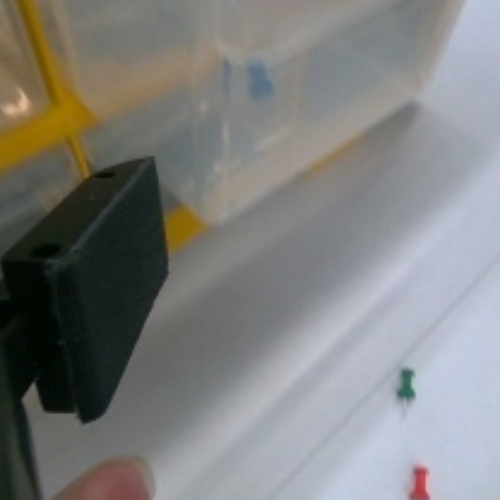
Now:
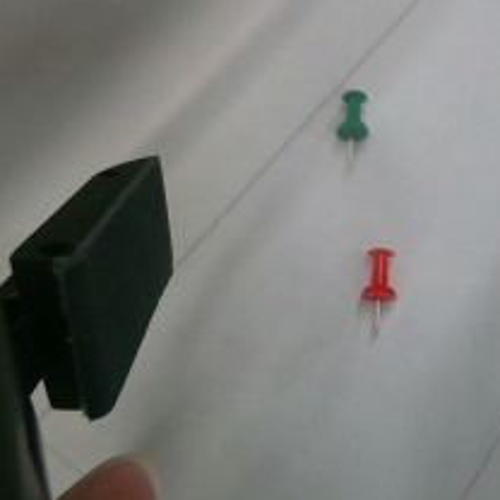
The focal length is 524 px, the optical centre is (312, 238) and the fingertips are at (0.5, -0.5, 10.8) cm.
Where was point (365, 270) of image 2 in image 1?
[411, 481]
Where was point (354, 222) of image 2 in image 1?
[406, 450]
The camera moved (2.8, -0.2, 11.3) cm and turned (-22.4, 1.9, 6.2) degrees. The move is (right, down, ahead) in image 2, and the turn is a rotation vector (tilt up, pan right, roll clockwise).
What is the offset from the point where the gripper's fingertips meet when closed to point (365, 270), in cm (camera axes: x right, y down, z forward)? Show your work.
Match in image 1: (411, 481)
Lens distortion: small
Corrected for the turn = (411, 481) rotated by (22.4, -1.9, -6.2) degrees = (398, 251)
Parallax in x = 398 − 365 = 33 px
Pixels from centre = 398 − 312 = 86 px
Depth = (focal length × move right − pixels from centre × move ahead) ÷ parallax = (524 × 2.8 − 86 × 11.3) ÷ 33 = (1467.2 − 971.8) ÷ 33 = 495.4 ÷ 33 = 15.0 cm
Right of the camera = (x − centre x) × depth ÷ focal length = (365 − 312) × 15.0 ÷ 524 = 1.5 cm
Down from the camera = (y − centre y) × depth ÷ focal length = (270 − 238) × 15.0 ÷ 524 = 0.9 cm
From the fingertips = (right, down, depth) − fingertips = (1.5, 0.9, 15.0) − (0.5, -0.5, 10.8) = (1.0, 1.4, 4.2) cm
Would closing now pinch that exact spot? no
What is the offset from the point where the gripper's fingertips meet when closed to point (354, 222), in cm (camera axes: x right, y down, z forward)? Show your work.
Match in image 1: (406, 450)
Lens distortion: small
Corrected for the turn = (406, 450) rotated by (22.4, -1.9, -6.2) degrees = (392, 225)
Parallax in x = 392 − 354 = 38 px
Pixels from centre = 392 − 312 = 80 px
Depth = (focal length × move right − pixels from centre × move ahead) ÷ parallax = (524 × 2.8 − 80 × 11.3) ÷ 38 = (1467.2 − 904) ÷ 38 = 563.2 ÷ 38 = 14.8 cm
Right of the camera = (x − centre x) × depth ÷ focal length = (354 − 312) × 14.8 ÷ 524 = 1.2 cm
Down from the camera = (y − centre y) × depth ÷ focal length = (222 − 238) × 14.8 ÷ 524 = -0.5 cm
From the fingertips = (right, down, depth) − fingertips = (1.2, -0.5, 14.8) − (0.5, -0.5, 10.8) = (0.7, 0.0, 4.0) cm
Would closing now pinch that exact spot? no
